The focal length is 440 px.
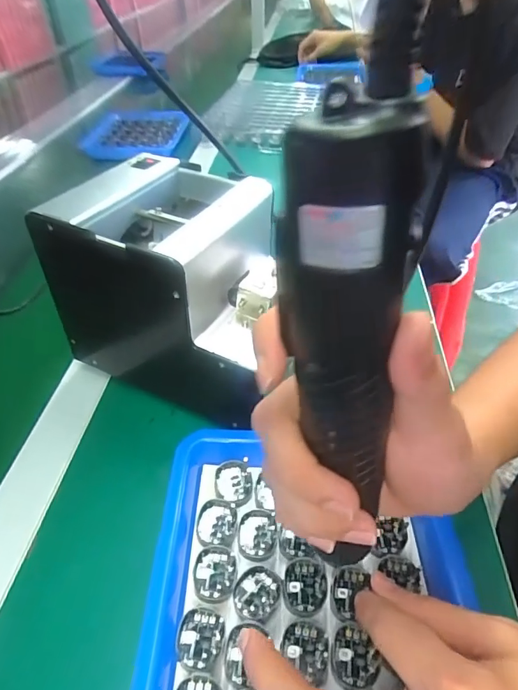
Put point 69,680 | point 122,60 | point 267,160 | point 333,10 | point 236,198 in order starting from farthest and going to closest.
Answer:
point 333,10 → point 122,60 → point 267,160 → point 236,198 → point 69,680

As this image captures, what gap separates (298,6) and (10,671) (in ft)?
9.535

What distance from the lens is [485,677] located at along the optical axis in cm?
15.5

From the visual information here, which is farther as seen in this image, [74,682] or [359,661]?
[74,682]

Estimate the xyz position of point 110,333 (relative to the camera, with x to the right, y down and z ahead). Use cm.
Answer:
(-12.8, -1.0, 38.0)

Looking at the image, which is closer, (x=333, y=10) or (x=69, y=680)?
(x=69, y=680)

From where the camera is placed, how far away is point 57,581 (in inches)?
11.35

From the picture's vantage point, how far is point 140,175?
34.6 cm

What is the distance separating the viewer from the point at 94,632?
10.67 inches

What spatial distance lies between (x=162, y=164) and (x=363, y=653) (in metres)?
0.355

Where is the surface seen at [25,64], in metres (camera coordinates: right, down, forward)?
(-0.827, -0.994, 1.565)

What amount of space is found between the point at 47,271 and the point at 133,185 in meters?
0.095

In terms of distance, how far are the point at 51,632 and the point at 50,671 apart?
0.020 metres

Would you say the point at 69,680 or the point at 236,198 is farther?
the point at 236,198

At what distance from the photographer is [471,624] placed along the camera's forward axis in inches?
7.69

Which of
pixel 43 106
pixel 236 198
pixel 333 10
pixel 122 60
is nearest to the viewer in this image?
pixel 236 198

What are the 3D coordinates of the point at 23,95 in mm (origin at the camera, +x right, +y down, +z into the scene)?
(-785, -834, 1473)

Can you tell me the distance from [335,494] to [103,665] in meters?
0.203

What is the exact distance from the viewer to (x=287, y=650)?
227mm

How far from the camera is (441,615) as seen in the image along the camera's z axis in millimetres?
203

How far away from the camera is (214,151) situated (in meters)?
0.802

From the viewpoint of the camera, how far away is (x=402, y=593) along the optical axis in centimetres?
21.9
